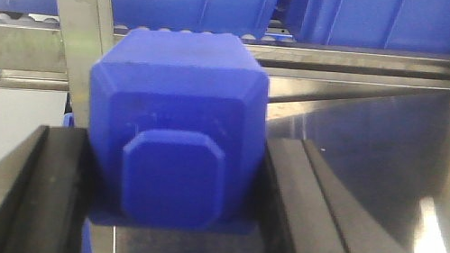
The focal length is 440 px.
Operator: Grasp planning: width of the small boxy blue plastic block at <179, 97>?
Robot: About 40mm across.
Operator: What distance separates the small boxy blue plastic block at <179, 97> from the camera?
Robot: 92mm, roughly.
